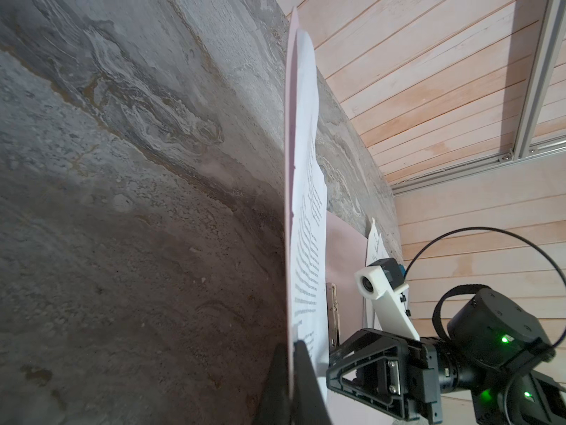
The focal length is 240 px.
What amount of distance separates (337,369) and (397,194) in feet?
2.722

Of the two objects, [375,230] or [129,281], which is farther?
[375,230]

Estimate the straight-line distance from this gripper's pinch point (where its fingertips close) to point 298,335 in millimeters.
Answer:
11

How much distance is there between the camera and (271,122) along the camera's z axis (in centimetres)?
29.7

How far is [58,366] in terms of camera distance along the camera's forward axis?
10.9cm

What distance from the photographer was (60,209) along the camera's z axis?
0.122 meters

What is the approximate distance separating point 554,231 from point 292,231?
954mm

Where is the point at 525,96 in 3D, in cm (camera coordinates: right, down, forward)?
(56.6, -25.1, 54.3)

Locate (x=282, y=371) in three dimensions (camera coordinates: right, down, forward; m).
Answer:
(0.000, 0.048, 0.076)

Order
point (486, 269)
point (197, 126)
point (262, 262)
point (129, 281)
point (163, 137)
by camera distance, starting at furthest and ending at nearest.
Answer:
point (486, 269) > point (262, 262) > point (197, 126) > point (163, 137) > point (129, 281)

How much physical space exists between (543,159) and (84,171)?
1.079 metres

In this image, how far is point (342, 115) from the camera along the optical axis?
548 mm

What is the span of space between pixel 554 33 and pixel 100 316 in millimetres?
729

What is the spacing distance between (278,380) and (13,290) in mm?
119

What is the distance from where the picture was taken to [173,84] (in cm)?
19.2

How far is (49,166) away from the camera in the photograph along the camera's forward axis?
122mm

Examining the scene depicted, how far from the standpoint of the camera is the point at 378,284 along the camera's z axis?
26.4cm

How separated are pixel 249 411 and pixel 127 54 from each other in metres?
0.258

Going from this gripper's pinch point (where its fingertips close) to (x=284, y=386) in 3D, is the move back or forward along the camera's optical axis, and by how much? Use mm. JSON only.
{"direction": "back", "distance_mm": 23}

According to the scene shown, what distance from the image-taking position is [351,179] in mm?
507

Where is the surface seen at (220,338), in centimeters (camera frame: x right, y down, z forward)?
(-4.6, 8.8, 17.6)

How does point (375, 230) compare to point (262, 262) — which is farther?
point (375, 230)

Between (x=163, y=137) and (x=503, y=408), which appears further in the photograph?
(x=503, y=408)

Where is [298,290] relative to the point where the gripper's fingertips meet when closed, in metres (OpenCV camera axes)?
(0.004, -0.025, 0.000)

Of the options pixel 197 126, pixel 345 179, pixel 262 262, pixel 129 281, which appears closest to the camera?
pixel 129 281

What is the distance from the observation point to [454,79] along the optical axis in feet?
1.787

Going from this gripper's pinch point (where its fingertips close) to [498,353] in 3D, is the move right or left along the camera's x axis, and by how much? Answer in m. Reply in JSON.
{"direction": "right", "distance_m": 0.214}
